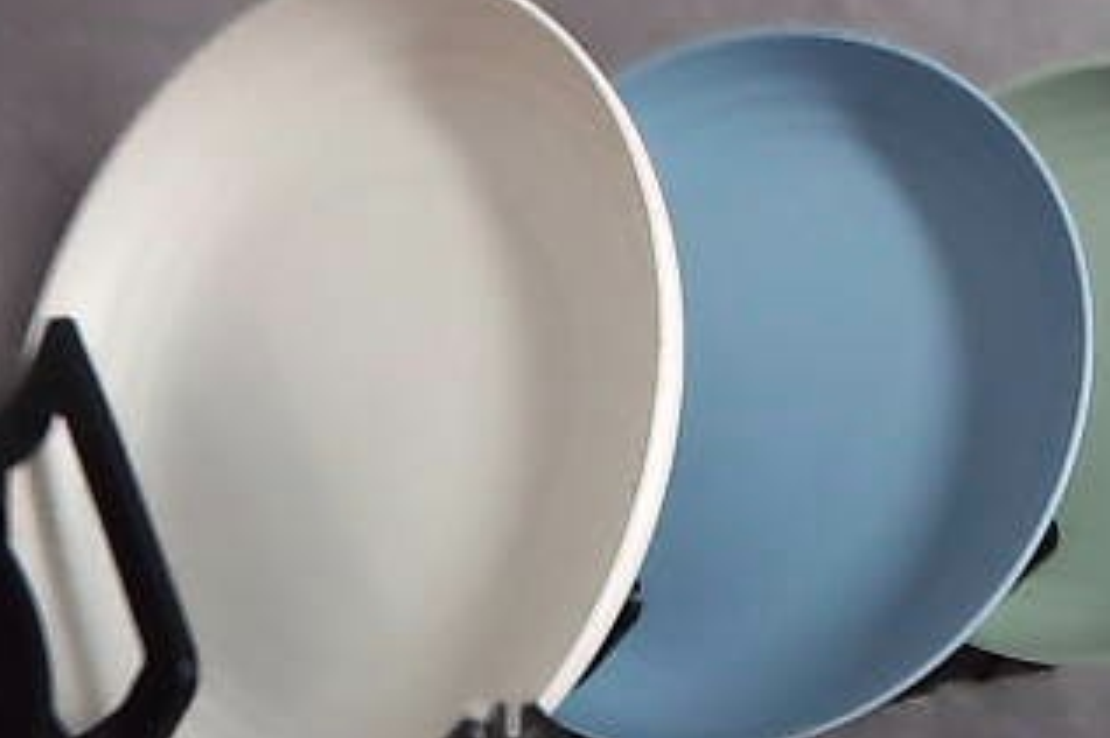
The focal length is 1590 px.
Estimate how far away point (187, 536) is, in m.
0.40
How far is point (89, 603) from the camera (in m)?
0.40
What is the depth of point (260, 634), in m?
0.38
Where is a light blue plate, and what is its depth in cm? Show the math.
Position in the image: (887, 358)
Edge pixels: (807, 735), (872, 42)
Apparent span = sqrt((872 - 807)^2 + (735 - 42)^2) = 696 px
Physical span: about 18.5 cm
Depth = focal length * physical span / apparent span = 1590 * 18.5 / 696 = 42.3 cm
